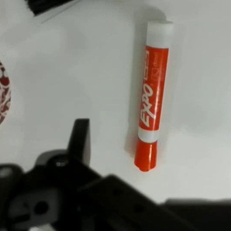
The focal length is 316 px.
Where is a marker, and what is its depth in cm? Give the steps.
Position in the image: (155, 90)
Edge pixels: (141, 95), (162, 97)
Apparent size = sqrt((162 - 141)^2 + (97 - 95)^2) = 21 px
Actual size ≈ 1.6 cm
Depth = focal length * actual size / apparent size = 316 * 1.6 / 21 = 24.1 cm
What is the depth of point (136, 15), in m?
0.22
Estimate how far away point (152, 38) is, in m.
0.22
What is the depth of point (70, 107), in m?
0.25
